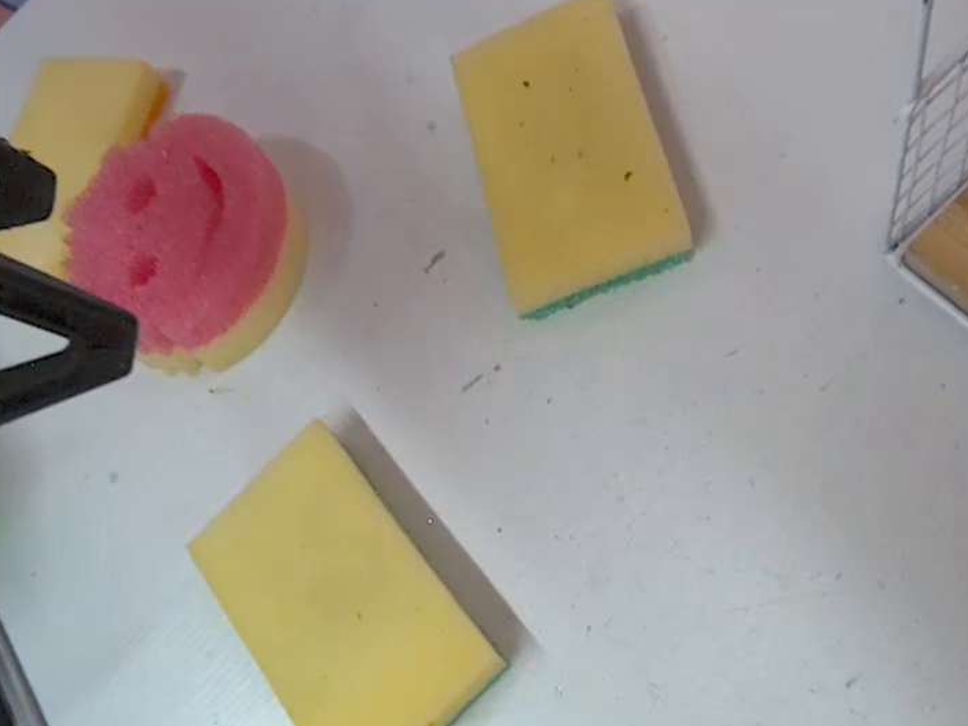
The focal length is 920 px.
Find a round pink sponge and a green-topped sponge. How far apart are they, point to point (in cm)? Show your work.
Round pink sponge: pixel (187, 223), depth ≈ 38.7 cm
Green-topped sponge: pixel (572, 160), depth ≈ 35.6 cm
Difference across the image ≈ 16.0 cm
Depth difference = 38.7 - 35.6 = 3.1 cm
Straight-line distance = √(difference across the image² + depth difference²) = √(16.0² + 3.1²) = 16.3 cm
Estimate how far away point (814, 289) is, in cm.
33.0
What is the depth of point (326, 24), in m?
0.451
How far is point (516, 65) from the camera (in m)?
0.380
